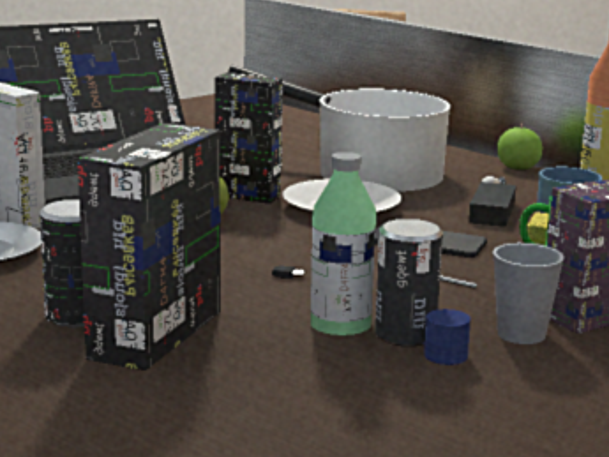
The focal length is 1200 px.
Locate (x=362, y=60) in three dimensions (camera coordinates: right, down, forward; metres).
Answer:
(0.110, -0.315, 2.251)

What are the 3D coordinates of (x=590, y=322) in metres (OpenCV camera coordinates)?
(0.314, 0.103, 1.293)

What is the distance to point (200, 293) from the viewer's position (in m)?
1.27

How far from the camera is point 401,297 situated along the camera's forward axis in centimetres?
122.9

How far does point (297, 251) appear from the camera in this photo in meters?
1.53

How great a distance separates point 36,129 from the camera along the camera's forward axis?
5.098 ft

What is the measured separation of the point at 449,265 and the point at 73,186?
57.5cm

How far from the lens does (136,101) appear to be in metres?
2.00

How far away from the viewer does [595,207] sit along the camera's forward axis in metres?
1.25

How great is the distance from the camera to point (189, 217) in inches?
48.33

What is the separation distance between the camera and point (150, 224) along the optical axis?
3.784 ft

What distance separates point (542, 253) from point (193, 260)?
37.4cm

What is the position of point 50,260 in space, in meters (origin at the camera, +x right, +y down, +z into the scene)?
(-0.260, 0.033, 1.266)

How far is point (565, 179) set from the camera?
1.66 metres
